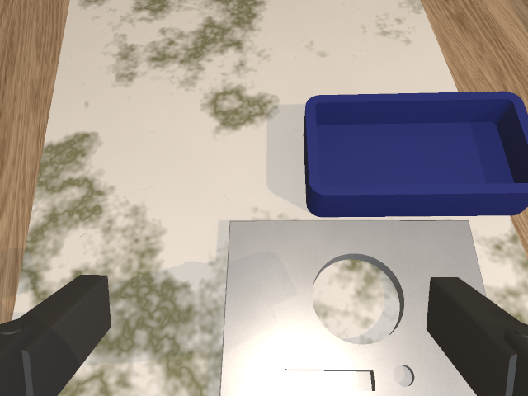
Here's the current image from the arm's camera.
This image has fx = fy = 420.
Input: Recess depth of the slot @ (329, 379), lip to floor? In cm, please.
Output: 0.7
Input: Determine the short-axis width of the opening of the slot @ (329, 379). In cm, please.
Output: 0.8
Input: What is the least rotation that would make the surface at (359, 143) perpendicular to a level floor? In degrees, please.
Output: 90
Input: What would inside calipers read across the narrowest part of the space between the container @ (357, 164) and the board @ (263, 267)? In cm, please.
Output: 0.6
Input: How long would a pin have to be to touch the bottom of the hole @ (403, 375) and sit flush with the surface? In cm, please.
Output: 0.4
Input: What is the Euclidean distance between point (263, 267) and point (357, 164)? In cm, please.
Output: 7.8
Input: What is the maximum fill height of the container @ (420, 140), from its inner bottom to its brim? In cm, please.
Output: 2.0
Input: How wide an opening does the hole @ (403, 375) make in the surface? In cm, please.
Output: 0.9
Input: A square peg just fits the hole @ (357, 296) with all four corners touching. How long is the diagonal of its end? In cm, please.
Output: 4.2
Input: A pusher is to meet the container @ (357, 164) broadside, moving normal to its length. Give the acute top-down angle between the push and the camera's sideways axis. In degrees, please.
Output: 85
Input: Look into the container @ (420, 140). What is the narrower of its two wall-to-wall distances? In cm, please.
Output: 5.1
